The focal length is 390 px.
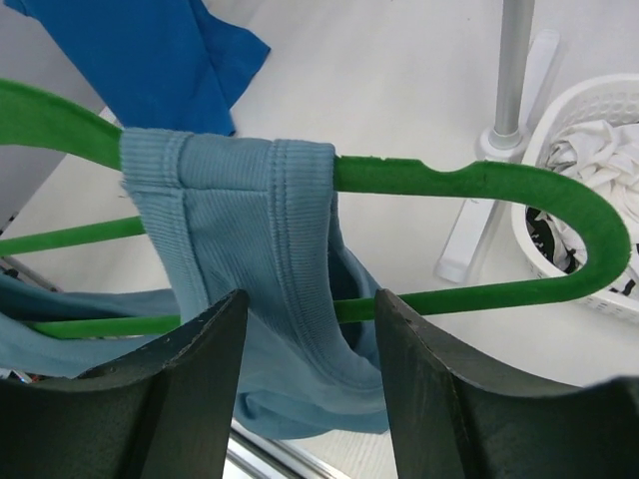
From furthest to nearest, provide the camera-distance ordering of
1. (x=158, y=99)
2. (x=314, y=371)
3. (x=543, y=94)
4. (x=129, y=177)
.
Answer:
(x=158, y=99) > (x=543, y=94) > (x=314, y=371) > (x=129, y=177)

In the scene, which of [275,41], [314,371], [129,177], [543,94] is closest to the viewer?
[129,177]

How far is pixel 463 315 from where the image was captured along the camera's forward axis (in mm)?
407

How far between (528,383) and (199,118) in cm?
64.8

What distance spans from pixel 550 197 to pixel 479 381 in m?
0.07

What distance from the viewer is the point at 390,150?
522mm

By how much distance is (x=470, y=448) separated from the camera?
6.1 centimetres

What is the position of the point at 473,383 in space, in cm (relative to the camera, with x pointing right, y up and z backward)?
(2.6, -2.4, -6.5)

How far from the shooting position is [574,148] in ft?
1.21

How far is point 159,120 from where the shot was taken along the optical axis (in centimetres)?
59.0

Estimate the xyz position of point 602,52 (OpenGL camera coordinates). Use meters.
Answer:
(0.366, 0.247, -0.501)

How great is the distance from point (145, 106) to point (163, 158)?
530mm

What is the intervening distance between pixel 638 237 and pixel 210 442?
1.339 feet

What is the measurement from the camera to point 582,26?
0.53 meters

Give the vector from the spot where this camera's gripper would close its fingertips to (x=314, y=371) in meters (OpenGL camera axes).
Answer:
(0.001, -0.033, -0.011)

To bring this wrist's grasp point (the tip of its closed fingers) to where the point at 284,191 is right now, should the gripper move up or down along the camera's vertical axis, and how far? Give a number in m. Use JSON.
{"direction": "up", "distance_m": 0.035}

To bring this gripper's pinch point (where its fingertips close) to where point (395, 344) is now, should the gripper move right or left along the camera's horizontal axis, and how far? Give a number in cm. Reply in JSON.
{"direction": "right", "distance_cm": 2.5}

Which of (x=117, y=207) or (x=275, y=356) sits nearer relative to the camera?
(x=275, y=356)

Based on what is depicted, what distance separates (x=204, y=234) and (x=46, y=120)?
2.27 inches

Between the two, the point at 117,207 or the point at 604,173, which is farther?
the point at 117,207

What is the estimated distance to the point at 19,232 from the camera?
2.143 ft

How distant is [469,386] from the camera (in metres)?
0.06

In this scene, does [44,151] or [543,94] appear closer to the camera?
[543,94]

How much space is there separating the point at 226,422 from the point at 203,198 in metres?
0.07

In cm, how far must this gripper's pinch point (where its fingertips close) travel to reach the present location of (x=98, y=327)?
13.1

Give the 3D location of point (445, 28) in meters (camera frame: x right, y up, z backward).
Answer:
(0.193, 0.329, -0.593)

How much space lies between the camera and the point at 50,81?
0.71 m
